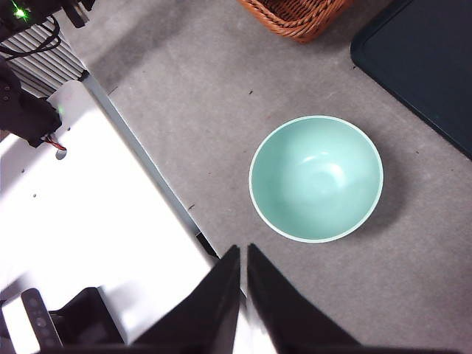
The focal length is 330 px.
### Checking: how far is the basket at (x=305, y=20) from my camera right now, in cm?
approximately 33.8 cm

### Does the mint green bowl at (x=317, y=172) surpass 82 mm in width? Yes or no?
yes

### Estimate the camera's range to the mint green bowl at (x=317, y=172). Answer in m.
approximately 0.354 m

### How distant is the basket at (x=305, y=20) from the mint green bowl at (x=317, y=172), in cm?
approximately 15.6 cm

